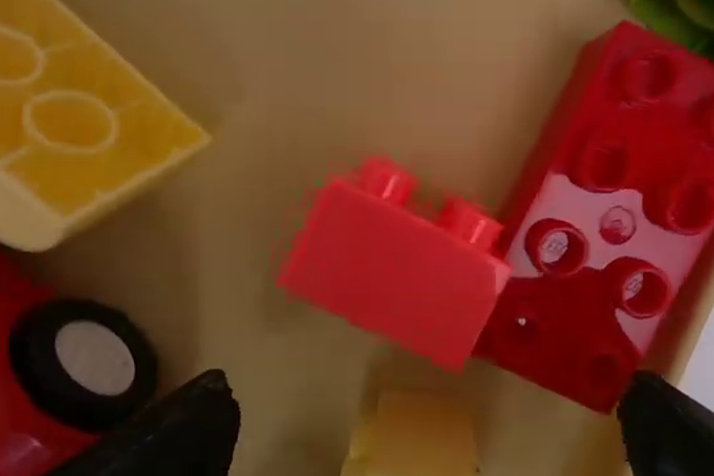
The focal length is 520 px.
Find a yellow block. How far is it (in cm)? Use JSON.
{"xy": [409, 466], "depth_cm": 8.8}
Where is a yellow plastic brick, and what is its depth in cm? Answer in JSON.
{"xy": [86, 133], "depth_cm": 8.6}
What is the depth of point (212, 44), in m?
0.105
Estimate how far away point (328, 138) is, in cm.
10.7
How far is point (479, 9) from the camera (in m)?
0.104
